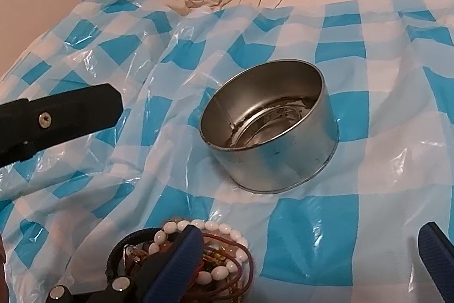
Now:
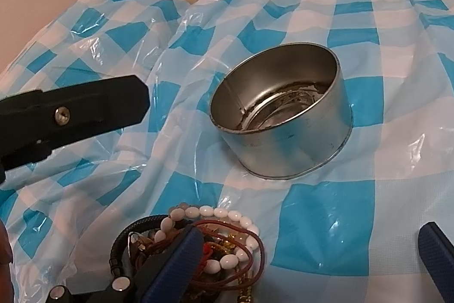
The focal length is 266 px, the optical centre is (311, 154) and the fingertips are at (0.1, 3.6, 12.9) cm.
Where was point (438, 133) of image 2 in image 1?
[421, 147]
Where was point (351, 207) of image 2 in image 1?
[336, 220]
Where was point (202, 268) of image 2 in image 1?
[194, 279]
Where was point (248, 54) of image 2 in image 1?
[237, 69]
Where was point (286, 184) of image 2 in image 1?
[274, 198]
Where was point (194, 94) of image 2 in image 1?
[185, 109]
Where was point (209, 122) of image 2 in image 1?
[199, 137]
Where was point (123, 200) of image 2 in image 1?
[118, 213]
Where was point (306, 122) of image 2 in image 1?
[292, 139]
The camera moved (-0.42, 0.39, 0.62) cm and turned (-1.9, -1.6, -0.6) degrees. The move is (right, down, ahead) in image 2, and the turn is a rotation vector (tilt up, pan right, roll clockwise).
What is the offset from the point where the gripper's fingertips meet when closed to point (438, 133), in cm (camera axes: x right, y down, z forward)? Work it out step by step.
Same point in image 1: (421, 147)
Lens distortion: too large to triangulate
Estimated depth ≈ 13.9 cm
Right of the camera ≈ 7.3 cm
Down from the camera ≈ -1.2 cm
From the fingertips = (right, down, depth) - fingertips = (7.3, -1.2, 13.9) - (0.1, 3.6, 12.9) = (7.2, -4.8, 1.0) cm
Would the fingertips close on that exact spot? no
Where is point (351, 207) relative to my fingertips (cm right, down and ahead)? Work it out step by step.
Same point in image 1: (336, 220)
Lens distortion: small
With the camera's turn undone = (336, 220) rotated by (1.9, 1.6, 0.6) degrees = (343, 211)
Parallax in x = 343 - 351 = -8 px, too small to triangulate
Estimated depth ≈ 13.8 cm
Right of the camera = (x - centre x) · depth / focal length = (351 - 311) · 13.8 / 266 = 2.1 cm
Down from the camera = (y - centre y) · depth / focal length = (207 - 154) · 13.8 / 266 = 2.7 cm
From the fingertips = (right, down, depth) - fingertips = (2.1, 2.7, 13.8) - (0.1, 3.6, 12.9) = (2.0, -0.9, 0.9) cm
Would the fingertips close on that exact spot? maybe
